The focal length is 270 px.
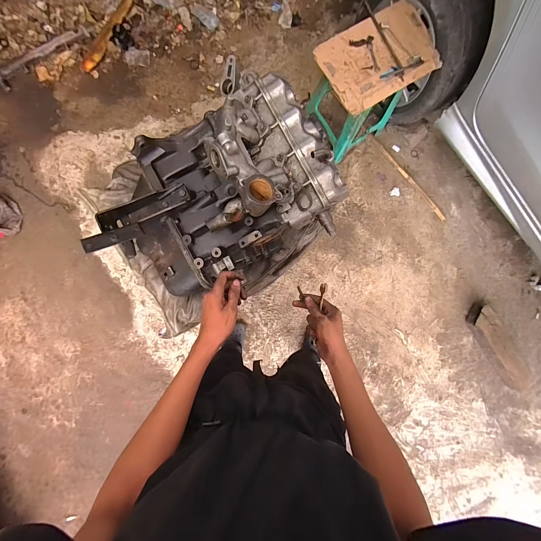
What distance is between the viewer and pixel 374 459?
1.297 feet

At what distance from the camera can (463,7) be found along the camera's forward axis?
894 mm

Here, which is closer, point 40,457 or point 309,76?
point 40,457

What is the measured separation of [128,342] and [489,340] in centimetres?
169.9

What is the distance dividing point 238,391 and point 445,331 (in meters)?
1.33

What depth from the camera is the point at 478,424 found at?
1.36 meters

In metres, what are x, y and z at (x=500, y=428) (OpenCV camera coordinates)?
(1.168, 0.799, 1.364)

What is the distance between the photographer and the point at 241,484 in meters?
0.26

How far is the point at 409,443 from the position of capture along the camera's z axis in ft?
4.36

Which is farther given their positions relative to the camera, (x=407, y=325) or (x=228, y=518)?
(x=407, y=325)

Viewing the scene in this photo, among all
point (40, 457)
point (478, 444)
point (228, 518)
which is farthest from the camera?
point (478, 444)

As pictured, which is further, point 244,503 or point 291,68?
point 291,68

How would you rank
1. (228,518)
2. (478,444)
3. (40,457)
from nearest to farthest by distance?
1. (228,518)
2. (40,457)
3. (478,444)

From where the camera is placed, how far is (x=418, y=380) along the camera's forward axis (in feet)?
4.43

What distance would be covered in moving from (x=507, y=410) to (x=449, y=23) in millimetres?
1761

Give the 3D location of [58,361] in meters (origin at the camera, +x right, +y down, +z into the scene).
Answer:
(-0.952, 0.408, 1.217)

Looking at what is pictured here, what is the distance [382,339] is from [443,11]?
132.1 cm

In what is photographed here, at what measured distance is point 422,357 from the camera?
4.462 feet

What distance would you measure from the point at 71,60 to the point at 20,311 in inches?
47.50

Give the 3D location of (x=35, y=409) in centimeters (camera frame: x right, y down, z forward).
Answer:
(-102.1, 60.5, 118.2)

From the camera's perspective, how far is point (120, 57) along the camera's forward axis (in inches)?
51.36

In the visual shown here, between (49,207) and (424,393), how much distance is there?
203.0cm

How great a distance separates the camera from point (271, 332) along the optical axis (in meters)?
1.33
